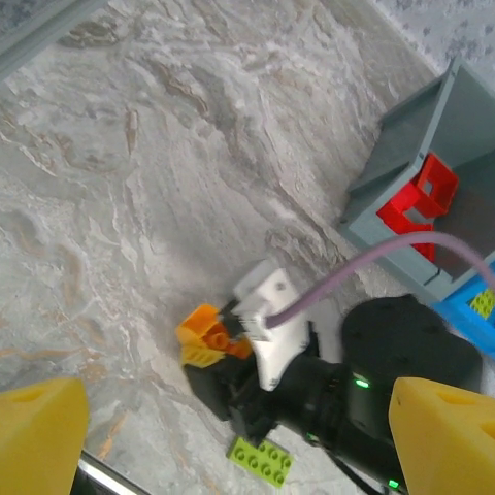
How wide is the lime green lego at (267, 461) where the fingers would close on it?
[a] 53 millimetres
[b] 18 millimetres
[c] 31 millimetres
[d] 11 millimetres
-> c
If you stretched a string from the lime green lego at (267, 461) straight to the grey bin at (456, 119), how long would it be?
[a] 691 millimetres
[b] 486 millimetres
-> b
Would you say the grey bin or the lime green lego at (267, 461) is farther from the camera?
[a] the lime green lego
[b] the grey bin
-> b
